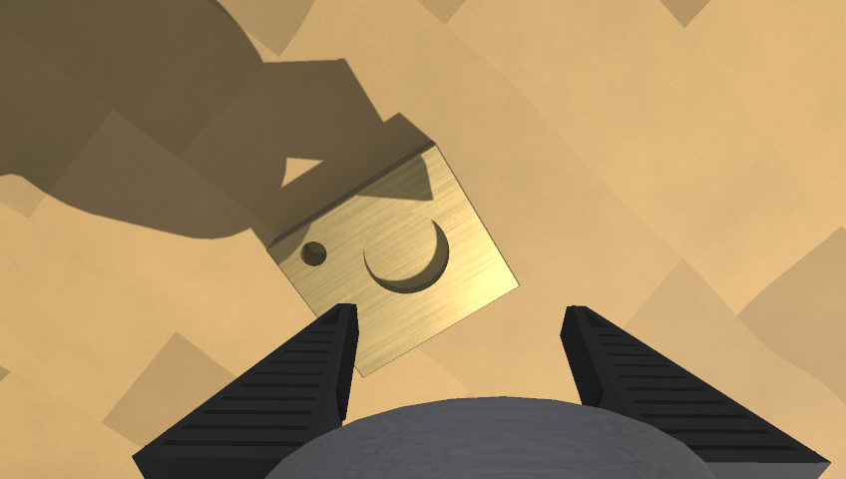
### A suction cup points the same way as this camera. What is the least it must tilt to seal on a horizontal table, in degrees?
17

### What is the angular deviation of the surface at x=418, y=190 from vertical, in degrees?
90

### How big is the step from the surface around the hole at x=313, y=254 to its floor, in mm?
14

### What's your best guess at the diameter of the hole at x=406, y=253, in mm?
28

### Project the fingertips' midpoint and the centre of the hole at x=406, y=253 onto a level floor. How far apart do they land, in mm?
12

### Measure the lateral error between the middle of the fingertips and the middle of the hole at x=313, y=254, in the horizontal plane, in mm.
42

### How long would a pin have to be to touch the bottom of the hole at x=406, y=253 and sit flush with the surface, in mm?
5

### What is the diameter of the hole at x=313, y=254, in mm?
8

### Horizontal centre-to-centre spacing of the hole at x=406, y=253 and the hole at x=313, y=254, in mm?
30

